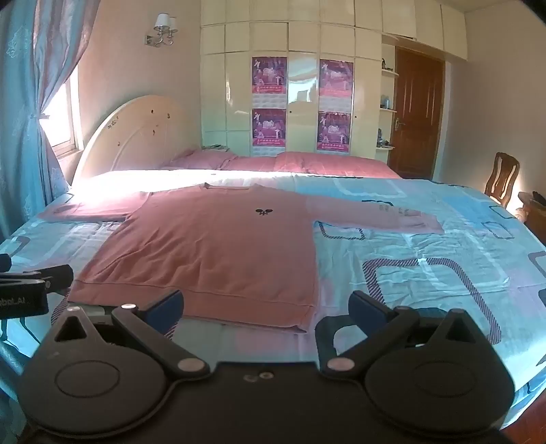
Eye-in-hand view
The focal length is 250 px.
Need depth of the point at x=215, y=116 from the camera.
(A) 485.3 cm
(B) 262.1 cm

(B)

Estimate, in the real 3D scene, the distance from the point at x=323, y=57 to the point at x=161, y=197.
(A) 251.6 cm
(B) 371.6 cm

(A)

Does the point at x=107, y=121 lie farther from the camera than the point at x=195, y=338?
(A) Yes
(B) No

(A)

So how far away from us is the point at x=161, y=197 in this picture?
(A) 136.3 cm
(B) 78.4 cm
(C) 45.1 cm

(B)

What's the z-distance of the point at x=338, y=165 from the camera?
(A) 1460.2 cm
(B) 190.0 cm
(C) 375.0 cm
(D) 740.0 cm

(B)

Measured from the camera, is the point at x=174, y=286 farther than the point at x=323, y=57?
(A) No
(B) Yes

(A)

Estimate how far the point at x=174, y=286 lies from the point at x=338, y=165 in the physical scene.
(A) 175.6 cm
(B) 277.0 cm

(A)

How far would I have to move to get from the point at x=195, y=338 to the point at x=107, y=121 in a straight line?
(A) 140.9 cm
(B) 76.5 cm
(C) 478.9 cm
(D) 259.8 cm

(A)

